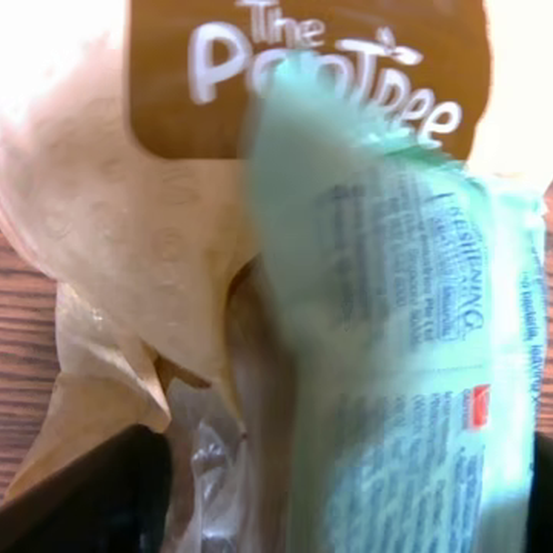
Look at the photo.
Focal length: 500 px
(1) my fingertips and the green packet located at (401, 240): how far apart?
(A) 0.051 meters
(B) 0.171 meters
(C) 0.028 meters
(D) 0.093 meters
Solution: (A)
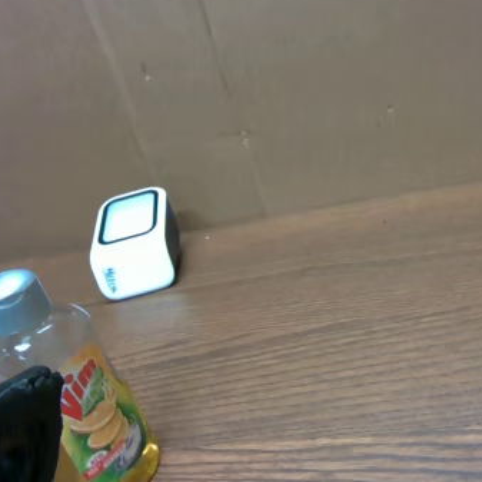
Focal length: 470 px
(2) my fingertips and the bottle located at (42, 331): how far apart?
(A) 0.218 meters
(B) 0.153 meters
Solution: (A)
